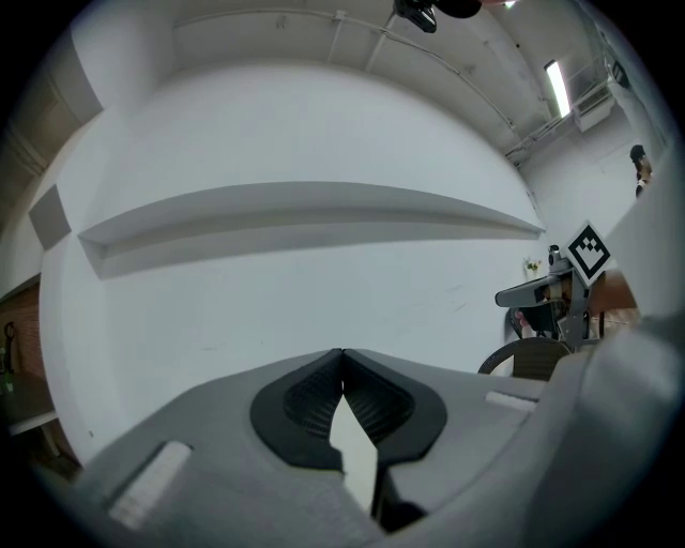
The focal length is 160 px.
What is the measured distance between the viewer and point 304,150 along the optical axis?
1.532 feet

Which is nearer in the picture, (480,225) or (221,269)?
(221,269)

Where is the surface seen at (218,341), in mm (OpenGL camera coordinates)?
(-392, -224, -416)

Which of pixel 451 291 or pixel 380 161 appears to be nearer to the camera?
pixel 380 161

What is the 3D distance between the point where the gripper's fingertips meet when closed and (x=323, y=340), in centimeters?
44.9

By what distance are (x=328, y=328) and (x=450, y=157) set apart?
3.918 ft

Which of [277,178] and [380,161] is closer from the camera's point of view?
[277,178]

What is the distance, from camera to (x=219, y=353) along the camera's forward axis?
0.41 m

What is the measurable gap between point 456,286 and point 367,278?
536mm

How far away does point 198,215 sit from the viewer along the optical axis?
43.5 centimetres

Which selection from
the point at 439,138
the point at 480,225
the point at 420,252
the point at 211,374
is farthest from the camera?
the point at 480,225

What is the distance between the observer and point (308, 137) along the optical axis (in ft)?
1.60

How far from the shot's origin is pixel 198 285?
434 millimetres

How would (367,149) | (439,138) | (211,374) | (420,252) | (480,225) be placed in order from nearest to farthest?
1. (211,374)
2. (367,149)
3. (420,252)
4. (439,138)
5. (480,225)

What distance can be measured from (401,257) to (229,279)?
2.229ft

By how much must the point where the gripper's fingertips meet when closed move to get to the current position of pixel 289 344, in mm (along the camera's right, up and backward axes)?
(-178, -181, -372)

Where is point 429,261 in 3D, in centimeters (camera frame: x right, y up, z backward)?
(42.9, 4.9, -73.8)

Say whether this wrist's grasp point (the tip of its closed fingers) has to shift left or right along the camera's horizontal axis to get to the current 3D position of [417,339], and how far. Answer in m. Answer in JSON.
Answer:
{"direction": "right", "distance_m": 0.312}

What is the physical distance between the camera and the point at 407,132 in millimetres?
703

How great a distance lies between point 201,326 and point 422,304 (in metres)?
0.85

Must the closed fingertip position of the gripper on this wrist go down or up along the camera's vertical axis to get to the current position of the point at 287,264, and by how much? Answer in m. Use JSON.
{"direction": "up", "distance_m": 0.077}

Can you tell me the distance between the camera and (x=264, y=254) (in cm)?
52.5

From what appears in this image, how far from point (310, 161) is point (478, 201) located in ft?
3.21

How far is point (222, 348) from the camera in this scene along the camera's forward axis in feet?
1.36

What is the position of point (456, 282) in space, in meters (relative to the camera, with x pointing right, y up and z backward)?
(0.616, -0.057, -0.768)

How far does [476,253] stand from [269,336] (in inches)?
49.79

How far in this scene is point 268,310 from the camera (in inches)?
19.19
